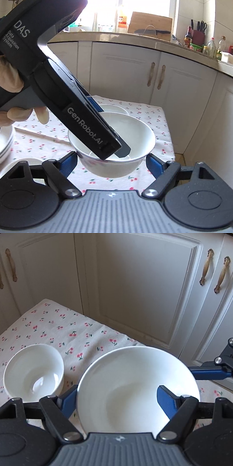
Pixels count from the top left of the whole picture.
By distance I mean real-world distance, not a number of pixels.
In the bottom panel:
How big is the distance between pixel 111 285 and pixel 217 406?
76.6cm

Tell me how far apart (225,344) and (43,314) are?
68.5 cm

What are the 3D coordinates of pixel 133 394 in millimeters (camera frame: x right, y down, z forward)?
(17, 47, 167)

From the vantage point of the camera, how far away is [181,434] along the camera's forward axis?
0.196 feet

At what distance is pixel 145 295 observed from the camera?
27.23 inches

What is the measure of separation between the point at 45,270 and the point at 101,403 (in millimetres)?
696

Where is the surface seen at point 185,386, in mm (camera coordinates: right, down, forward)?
(67, 36, 147)

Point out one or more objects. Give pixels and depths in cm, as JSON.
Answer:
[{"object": "cherry-print cloth", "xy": [51, 329], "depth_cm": 36.1}, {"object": "large white bowl", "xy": [133, 377], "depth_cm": 17.5}, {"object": "smaller white bowl", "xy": [34, 371], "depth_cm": 27.7}]

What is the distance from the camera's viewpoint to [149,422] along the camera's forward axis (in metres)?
0.152

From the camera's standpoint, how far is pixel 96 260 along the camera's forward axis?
2.272 ft

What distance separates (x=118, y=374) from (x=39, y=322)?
296 mm

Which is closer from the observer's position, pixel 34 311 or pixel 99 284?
pixel 34 311

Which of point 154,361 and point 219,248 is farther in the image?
point 219,248

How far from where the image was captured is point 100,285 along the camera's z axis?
795 mm

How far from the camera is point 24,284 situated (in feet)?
1.864

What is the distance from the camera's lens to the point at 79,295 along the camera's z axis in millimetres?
925

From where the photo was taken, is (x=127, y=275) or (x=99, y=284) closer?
(x=127, y=275)

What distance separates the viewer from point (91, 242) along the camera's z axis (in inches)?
24.78
